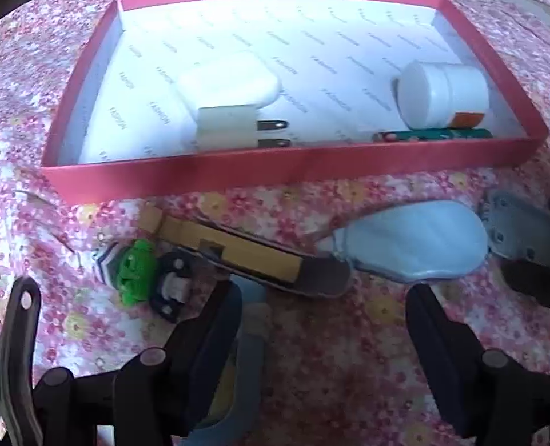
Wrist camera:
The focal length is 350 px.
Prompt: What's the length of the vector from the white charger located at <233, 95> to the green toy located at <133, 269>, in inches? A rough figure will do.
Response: roughly 4 in

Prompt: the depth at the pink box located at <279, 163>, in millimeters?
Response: roughly 153 mm

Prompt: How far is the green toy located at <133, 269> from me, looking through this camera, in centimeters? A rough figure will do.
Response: roughly 14 cm

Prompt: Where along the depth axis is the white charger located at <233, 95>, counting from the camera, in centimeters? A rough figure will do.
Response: roughly 17 cm

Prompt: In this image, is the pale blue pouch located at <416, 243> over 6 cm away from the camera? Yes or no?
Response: yes

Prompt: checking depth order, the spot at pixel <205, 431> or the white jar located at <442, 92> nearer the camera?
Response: the spot at pixel <205, 431>

